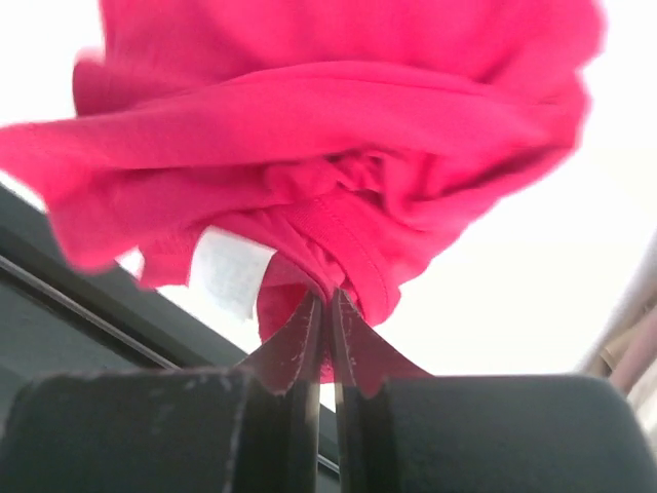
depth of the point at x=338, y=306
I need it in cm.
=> About 12.2 centimetres from the camera.
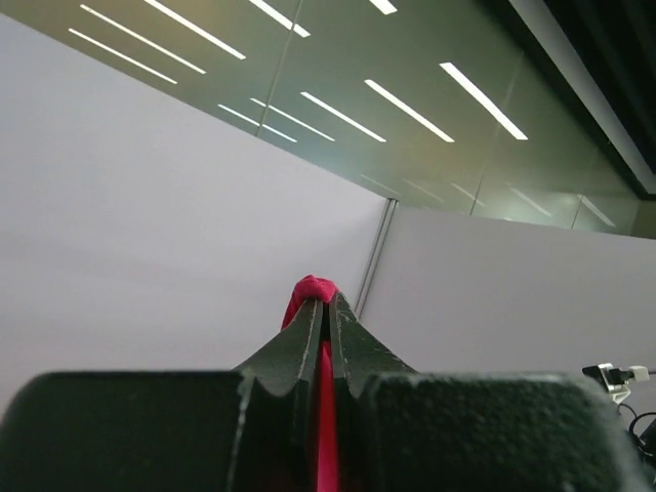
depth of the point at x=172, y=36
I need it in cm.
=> About 91.4 centimetres from the camera.
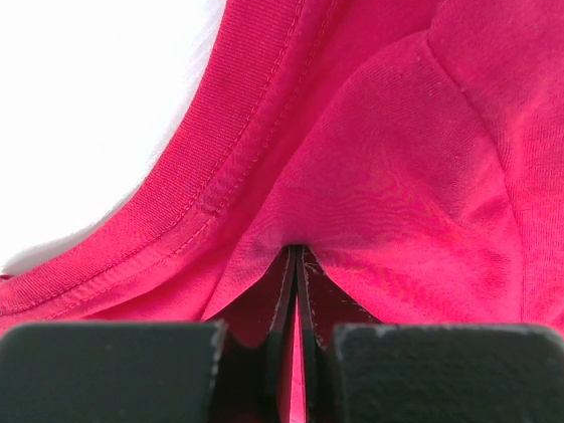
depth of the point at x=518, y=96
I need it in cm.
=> About 10.5 centimetres from the camera.
